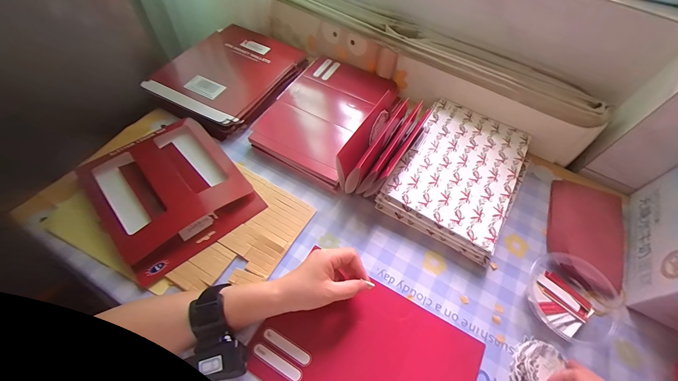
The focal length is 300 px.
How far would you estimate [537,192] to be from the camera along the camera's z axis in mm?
518

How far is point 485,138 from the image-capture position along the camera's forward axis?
0.530 m

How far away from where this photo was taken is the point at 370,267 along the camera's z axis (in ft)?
1.413

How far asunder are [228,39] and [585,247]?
0.758 metres

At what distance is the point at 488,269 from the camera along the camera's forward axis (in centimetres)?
44.1

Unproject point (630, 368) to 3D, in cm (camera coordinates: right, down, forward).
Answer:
(37.2, 22.8, 38.0)

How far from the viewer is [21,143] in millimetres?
783

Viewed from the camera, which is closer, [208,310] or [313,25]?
[208,310]

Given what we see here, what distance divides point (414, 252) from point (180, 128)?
44.0 cm

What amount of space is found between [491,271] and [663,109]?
13.10 inches

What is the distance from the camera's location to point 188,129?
51.6 centimetres

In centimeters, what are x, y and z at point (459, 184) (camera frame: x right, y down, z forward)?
(19.0, -0.9, 47.2)

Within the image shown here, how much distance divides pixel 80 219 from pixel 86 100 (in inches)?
25.67

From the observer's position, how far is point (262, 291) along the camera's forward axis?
33.8cm

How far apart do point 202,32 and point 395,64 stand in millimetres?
555

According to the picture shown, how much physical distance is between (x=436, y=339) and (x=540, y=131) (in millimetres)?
435

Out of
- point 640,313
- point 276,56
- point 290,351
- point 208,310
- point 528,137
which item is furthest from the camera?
point 276,56

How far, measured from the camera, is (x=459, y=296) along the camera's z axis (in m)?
0.417

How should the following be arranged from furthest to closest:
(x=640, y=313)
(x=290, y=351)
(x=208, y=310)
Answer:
1. (x=640, y=313)
2. (x=290, y=351)
3. (x=208, y=310)

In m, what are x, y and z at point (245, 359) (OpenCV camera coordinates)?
(-0.101, 0.183, 0.322)

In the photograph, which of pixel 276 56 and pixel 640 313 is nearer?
pixel 640 313

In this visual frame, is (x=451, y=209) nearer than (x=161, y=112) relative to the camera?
Yes

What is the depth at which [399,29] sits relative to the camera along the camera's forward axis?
23.06 inches
